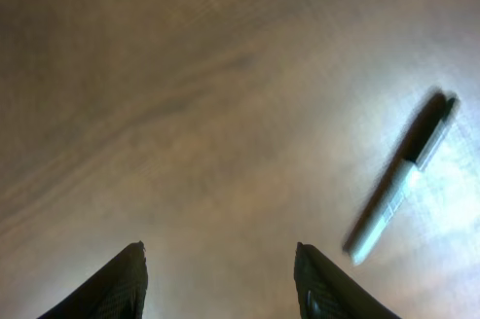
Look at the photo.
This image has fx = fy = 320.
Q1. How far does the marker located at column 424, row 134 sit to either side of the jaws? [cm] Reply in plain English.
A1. 14 cm right, roughly.

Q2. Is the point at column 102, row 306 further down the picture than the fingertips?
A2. Yes.

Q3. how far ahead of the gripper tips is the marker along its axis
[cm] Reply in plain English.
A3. Around 13 cm to go.

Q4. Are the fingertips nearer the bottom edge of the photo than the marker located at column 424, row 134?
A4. Yes.

